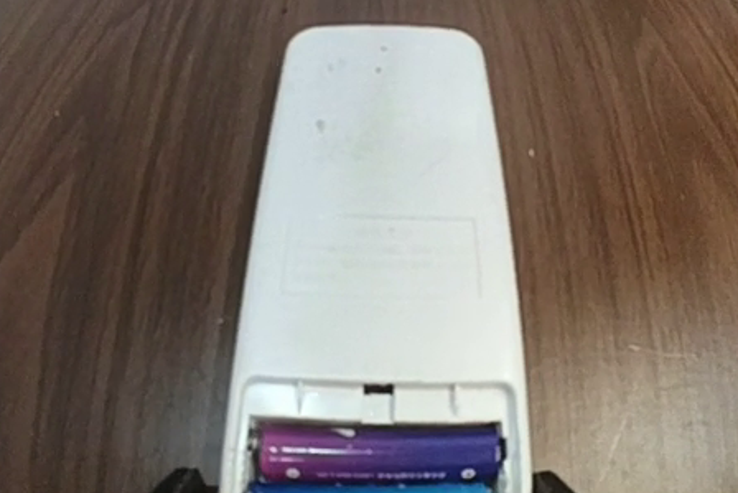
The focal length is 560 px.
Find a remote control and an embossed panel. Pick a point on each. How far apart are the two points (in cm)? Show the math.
Remote control: at (378, 132), depth ≈ 12.3 cm
Embossed panel: at (381, 259), depth ≈ 10.5 cm
Offset in the image plane ≈ 2.7 cm
Depth offset = 12.3 - 10.5 = 1.8 cm
Straight-line distance = sqrt(offset in the image plane^2 + depth offset^2) = sqrt(2.7^2 + 1.8^2) = 3.2 cm
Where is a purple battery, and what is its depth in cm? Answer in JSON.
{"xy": [376, 450], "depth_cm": 8.6}
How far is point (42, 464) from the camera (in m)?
0.099
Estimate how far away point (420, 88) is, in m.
0.131
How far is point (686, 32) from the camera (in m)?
0.179
